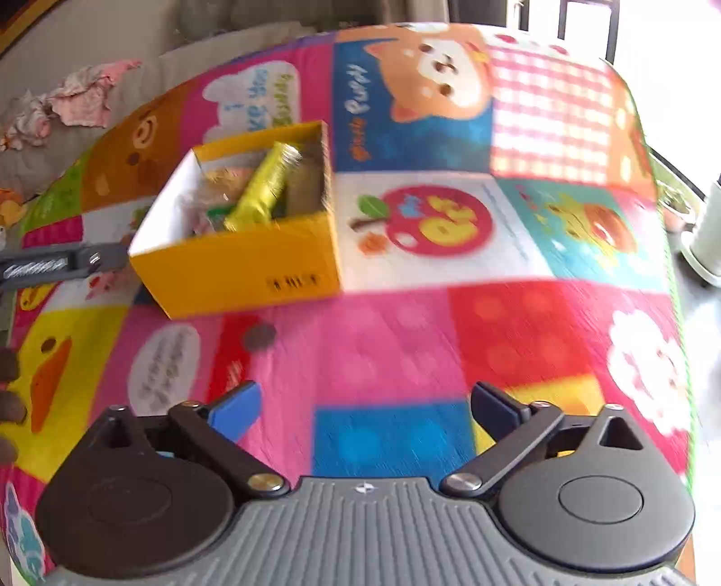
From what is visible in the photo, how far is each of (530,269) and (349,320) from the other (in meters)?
0.166

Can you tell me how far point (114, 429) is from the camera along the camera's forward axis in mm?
67

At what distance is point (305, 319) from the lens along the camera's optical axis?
9.97 inches

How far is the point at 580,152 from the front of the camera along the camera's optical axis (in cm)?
37.1

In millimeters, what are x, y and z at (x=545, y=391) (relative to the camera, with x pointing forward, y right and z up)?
(199, 123, -60)

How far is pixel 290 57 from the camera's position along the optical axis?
0.338 meters

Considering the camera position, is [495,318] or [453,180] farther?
[453,180]

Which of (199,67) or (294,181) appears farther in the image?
(199,67)

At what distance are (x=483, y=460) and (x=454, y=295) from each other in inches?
8.02

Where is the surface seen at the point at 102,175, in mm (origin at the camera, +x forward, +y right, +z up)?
(353, -386, 187)

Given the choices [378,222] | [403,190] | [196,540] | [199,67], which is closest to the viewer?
[196,540]

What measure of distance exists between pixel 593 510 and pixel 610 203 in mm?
480

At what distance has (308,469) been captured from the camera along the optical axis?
0.181 m

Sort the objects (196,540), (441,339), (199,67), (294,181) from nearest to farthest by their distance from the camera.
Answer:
1. (196,540)
2. (441,339)
3. (294,181)
4. (199,67)

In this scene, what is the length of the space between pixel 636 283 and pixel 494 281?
178 millimetres

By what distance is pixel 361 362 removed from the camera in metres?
0.227

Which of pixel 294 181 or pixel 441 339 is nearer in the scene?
pixel 441 339

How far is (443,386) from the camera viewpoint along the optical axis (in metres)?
0.211

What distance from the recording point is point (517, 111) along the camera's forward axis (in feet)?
1.138

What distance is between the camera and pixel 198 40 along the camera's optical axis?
2.456 ft

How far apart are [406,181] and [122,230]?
38.9 centimetres

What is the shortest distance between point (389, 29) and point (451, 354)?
418 mm

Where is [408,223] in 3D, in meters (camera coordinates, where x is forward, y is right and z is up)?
(0.322, 0.042, 0.077)
